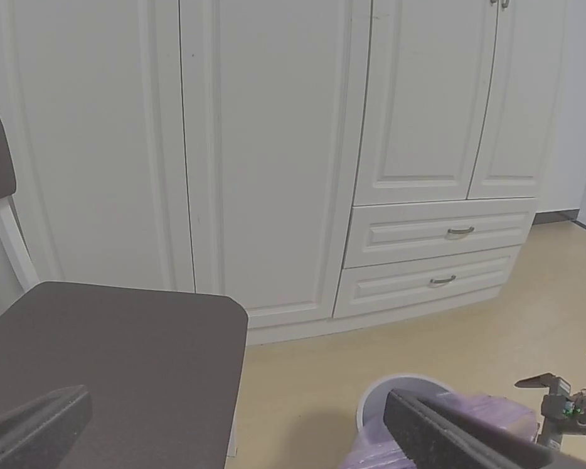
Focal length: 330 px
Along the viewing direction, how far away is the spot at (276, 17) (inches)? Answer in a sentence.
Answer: I'd estimate 22.4 inches.
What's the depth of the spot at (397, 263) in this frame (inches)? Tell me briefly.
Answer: 37.9 inches or so.
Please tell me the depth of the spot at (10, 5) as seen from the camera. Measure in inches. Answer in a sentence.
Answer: The spot at (10, 5) sits about 15.0 inches away.
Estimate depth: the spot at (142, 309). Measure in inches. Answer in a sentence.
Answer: I'd estimate 16.5 inches.
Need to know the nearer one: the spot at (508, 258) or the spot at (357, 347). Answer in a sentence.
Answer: It's the spot at (357, 347).
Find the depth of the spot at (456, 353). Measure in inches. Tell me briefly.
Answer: Close to 39.0 inches.
